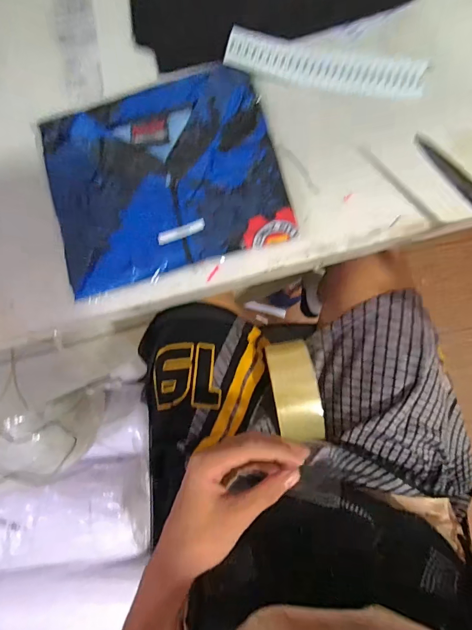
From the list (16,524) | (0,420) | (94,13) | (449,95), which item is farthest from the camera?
(16,524)

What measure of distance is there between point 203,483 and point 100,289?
8.20 inches

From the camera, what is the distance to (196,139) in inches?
14.33

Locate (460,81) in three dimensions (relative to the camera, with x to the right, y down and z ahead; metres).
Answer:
(0.226, -0.235, 0.359)

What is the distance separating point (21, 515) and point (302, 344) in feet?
3.581

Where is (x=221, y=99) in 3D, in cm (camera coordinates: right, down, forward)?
(-1.5, -22.2, 36.6)

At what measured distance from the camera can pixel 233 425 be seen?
15.95 inches

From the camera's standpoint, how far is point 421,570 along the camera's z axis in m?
0.299

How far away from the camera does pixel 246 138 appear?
36.1cm

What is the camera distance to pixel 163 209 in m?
0.354

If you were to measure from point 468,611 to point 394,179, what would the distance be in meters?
0.381

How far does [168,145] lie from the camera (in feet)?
1.192

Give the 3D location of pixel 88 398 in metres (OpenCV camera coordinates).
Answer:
(-0.380, 0.216, 0.919)

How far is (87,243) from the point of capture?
14.24 inches

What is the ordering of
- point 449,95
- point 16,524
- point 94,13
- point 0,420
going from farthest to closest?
1. point 16,524
2. point 0,420
3. point 94,13
4. point 449,95

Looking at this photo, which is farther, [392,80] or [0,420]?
[0,420]

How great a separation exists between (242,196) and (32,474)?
832 mm

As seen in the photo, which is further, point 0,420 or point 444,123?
point 0,420

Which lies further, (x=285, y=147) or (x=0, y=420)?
(x=0, y=420)

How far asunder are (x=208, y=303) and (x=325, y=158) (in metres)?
0.218

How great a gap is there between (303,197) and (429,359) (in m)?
0.233

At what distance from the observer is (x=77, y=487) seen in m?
1.029

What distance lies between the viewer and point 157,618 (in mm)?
268
